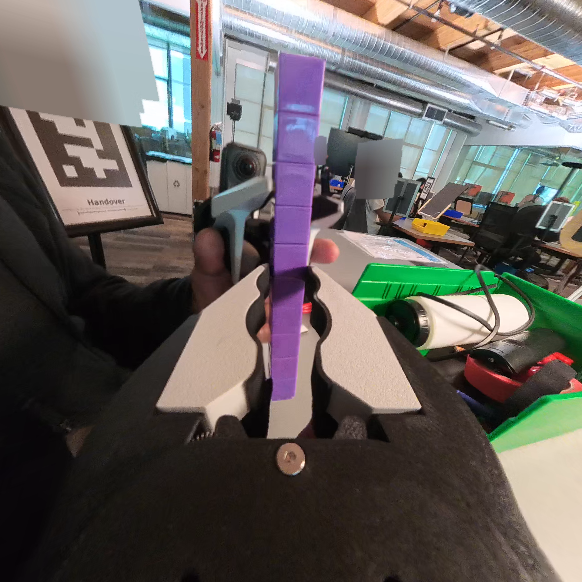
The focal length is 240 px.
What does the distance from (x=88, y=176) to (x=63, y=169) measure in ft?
0.141

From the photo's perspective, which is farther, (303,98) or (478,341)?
(478,341)

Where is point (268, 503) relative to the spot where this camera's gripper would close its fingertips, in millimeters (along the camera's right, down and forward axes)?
(-2, 54, -108)

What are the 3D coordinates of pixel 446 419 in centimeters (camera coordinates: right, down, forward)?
(4.0, 3.3, 6.3)

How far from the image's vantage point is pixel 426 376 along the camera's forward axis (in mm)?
74

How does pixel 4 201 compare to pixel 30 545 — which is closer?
pixel 30 545

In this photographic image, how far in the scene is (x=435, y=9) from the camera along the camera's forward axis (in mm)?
3317

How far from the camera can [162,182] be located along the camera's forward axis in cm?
351.4

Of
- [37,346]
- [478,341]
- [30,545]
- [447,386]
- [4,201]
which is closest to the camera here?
[447,386]

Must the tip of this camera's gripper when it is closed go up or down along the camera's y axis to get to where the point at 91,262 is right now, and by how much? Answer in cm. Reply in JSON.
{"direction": "up", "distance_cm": 2.5}

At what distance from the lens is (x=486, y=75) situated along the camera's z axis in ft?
13.947

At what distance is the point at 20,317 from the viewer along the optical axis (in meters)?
0.174

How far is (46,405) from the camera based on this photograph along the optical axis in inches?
6.68

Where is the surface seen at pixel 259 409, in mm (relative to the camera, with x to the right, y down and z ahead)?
(-28, 104, 215)

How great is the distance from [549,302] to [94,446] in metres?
0.523

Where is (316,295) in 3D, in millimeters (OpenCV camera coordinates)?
(11, 2, 108)

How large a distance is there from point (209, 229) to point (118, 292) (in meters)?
0.228

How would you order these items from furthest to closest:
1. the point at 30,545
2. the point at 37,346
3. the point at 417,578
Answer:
1. the point at 37,346
2. the point at 30,545
3. the point at 417,578

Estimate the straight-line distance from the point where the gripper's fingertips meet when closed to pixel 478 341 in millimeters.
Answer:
331

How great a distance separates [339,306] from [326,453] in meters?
0.058

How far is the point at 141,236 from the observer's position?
277.6 centimetres

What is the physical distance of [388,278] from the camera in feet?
1.122

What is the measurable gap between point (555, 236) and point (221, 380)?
14.813ft

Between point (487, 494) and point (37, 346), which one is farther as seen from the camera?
point (37, 346)

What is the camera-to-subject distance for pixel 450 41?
3880mm

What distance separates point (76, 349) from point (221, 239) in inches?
6.52

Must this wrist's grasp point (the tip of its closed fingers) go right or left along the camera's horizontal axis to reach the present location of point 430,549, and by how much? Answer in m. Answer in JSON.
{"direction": "right", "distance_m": 0.025}
